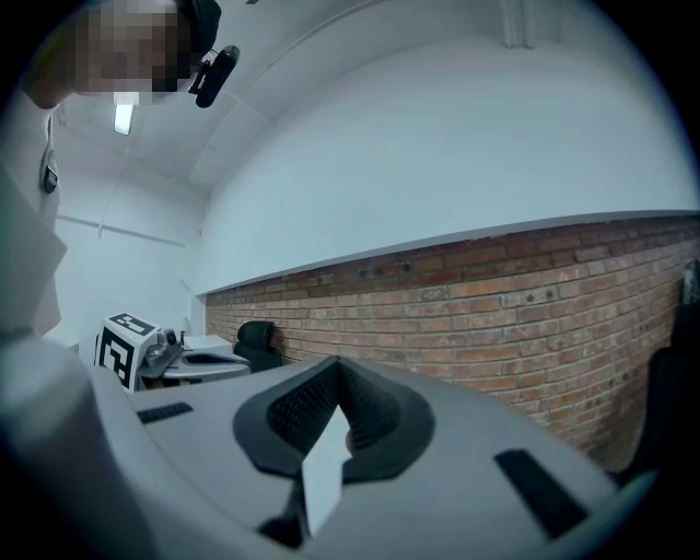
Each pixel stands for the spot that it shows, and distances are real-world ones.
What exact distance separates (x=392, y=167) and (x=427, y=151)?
148mm

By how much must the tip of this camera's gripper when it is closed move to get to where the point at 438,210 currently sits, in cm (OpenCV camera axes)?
(28.8, -26.7, 34.9)

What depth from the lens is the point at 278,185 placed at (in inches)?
35.55

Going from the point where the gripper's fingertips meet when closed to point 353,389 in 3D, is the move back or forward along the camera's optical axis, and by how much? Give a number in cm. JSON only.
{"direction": "back", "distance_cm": 1.8}

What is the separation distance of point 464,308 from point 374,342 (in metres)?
0.363

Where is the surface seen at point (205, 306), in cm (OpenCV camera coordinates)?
(-182.9, 35.5, 171.9)

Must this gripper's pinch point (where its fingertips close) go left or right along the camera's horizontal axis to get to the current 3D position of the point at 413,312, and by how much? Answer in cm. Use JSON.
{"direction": "right", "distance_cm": 25.4}

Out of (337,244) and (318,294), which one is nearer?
(337,244)

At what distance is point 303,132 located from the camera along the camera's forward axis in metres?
0.881

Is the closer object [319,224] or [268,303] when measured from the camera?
[319,224]

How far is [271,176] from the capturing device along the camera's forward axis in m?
0.972

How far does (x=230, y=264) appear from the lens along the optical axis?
1.109 metres

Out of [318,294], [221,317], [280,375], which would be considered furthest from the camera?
[221,317]

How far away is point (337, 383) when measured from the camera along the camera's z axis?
100mm

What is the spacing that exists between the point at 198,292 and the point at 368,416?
2286 mm

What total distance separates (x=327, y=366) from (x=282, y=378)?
3.0 cm

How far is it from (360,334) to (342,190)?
2.007 feet

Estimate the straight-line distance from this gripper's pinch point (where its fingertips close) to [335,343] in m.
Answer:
0.675

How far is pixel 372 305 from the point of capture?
671 mm

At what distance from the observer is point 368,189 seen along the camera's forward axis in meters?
0.587

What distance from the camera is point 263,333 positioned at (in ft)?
2.678

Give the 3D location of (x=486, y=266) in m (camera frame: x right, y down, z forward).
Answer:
(0.482, -0.045, 0.476)

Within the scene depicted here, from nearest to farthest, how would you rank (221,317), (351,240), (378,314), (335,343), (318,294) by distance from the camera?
(351,240) < (378,314) < (335,343) < (318,294) < (221,317)

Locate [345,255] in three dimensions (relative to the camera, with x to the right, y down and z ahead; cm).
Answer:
(-1.0, -8.8, 60.3)

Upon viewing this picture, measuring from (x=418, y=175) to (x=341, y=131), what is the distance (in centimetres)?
54.9

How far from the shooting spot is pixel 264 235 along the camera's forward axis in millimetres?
896

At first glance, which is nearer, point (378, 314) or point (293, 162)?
point (378, 314)
